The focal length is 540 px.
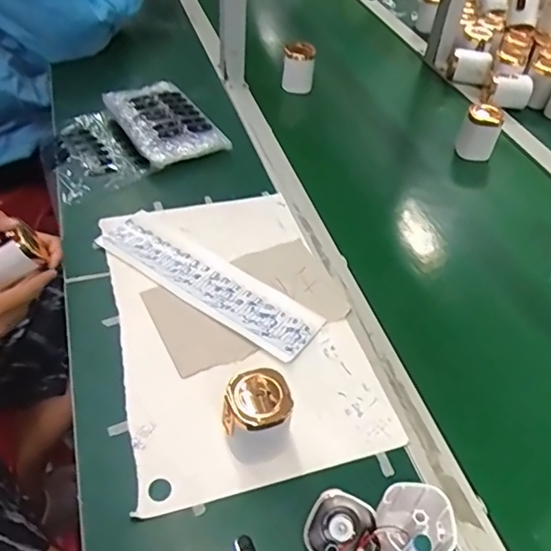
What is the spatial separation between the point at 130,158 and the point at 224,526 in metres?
0.565

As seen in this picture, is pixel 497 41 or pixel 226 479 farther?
pixel 497 41

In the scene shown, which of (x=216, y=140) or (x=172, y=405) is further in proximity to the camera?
(x=216, y=140)

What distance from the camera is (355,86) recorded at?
1345mm

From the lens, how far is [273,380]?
48.2 cm

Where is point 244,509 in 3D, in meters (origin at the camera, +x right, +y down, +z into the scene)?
(-0.027, 0.205, 0.476)

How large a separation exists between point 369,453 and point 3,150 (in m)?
1.052

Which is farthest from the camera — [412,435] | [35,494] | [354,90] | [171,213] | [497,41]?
[354,90]

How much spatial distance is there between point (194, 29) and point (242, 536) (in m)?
1.035

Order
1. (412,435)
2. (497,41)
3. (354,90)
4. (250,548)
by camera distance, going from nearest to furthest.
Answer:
1. (250,548)
2. (412,435)
3. (497,41)
4. (354,90)

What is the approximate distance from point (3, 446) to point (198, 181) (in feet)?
1.737

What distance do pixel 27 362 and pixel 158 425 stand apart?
46.7cm

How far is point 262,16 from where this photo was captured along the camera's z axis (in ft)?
6.173

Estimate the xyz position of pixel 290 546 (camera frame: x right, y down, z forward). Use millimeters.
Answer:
(12, 227, 455)

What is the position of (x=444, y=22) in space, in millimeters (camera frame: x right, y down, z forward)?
(330, -495, 1061)

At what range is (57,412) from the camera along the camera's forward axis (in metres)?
0.936

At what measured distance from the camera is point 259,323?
612 mm

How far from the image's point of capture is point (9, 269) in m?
0.605

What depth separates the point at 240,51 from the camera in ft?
3.209

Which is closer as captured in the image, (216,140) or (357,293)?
(357,293)

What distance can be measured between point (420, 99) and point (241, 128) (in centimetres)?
47.6

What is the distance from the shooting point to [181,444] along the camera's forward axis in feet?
1.669

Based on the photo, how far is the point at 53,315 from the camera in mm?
961
